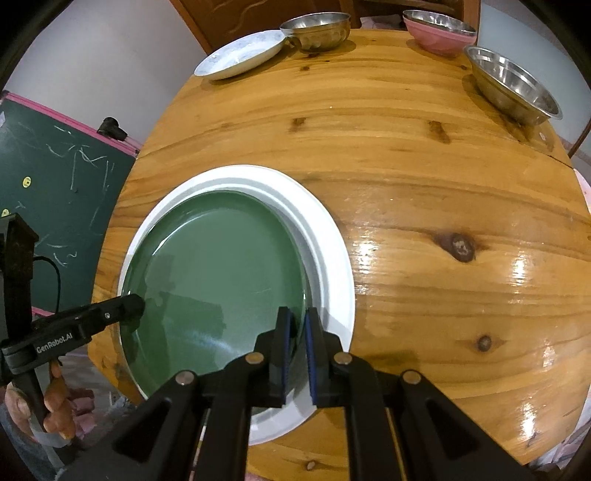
Query: Is it the round wooden table at (424,184) or the spot at pixel (170,99) that's farther from the camera?
Result: spot at pixel (170,99)
Query: Which is closest to the camera between the spot at pixel (140,329) and the spot at pixel (308,441)?
Result: spot at pixel (308,441)
Query: Quick one: the spot at pixel (442,184) nearer the lens than the spot at pixel (279,415)? Yes or no?
Result: no
Query: What's the distance to the spot at pixel (199,283) from the camera position in inches?
Result: 6.4
Query: How far away from the viewer does the spot at pixel (125,357) sit in inches?
Result: 5.8
Query: How much distance lies between the round wooden table at (424,184) and the spot at pixel (140,329), point to point in inches?
Result: 10.7
Query: I'd like to know the distance between the spot at pixel (279,415) and the spot at pixel (442,184). Measure in inches.
Result: 7.8
